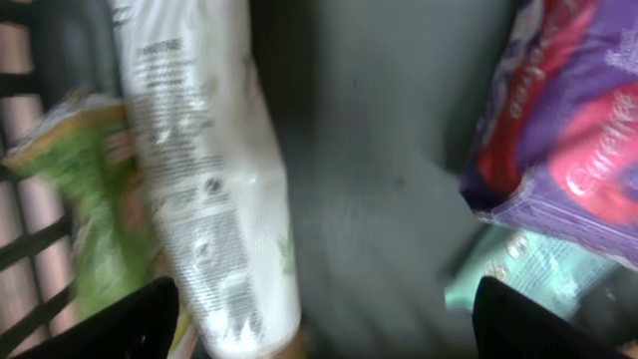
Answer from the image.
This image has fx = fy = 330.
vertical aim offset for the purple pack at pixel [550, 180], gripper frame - 21 millimeters up
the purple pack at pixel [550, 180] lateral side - Right
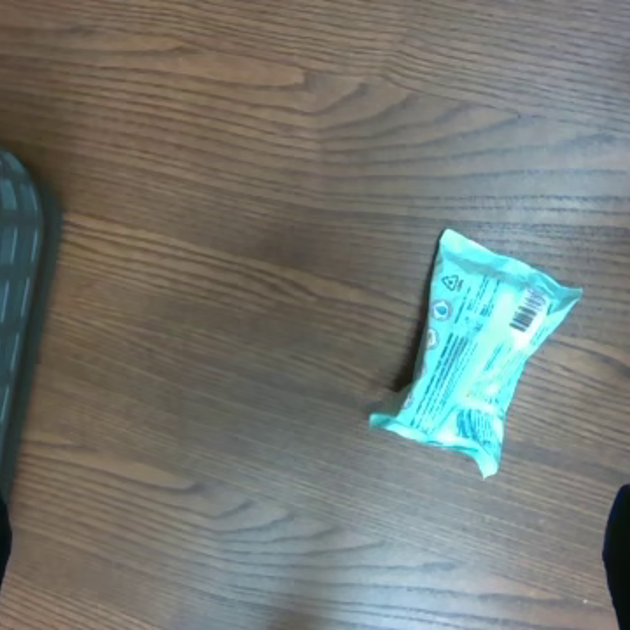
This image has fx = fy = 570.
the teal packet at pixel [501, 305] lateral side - Right
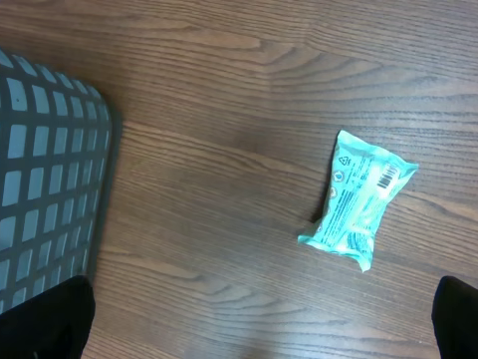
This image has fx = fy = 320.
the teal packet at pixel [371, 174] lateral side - Right
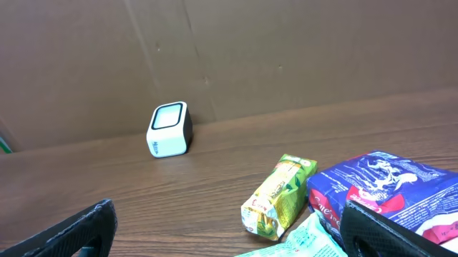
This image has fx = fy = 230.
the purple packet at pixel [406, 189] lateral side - Right
